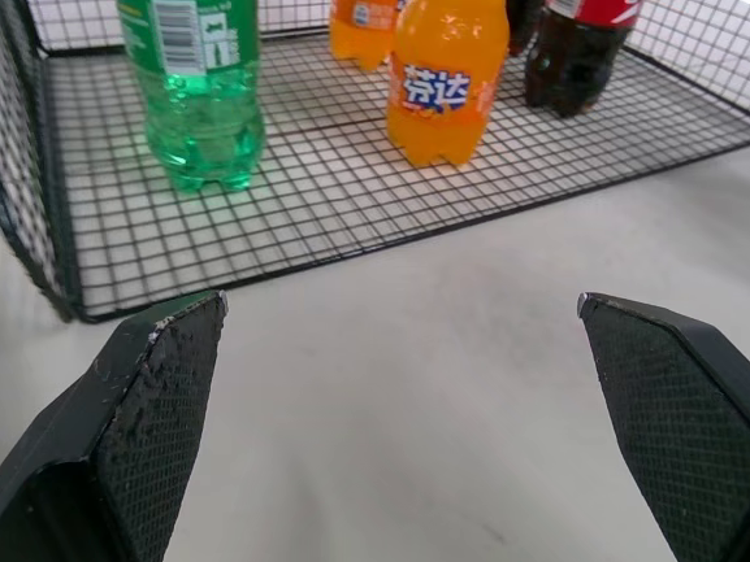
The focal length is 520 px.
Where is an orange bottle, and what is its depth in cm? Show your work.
Location: (452, 30)
Edges: (394, 48), (500, 67)
Size in pixels = √((500 − 394)² + (67 − 48)²) = 108 px
Real size ≈ 5.8 cm
Distance from the camera = focal length × real size / size in pixels = 520 × 5.8 / 108 = 27.9 cm
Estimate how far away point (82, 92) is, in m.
0.34
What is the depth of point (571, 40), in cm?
33.0
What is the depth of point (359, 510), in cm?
15.6
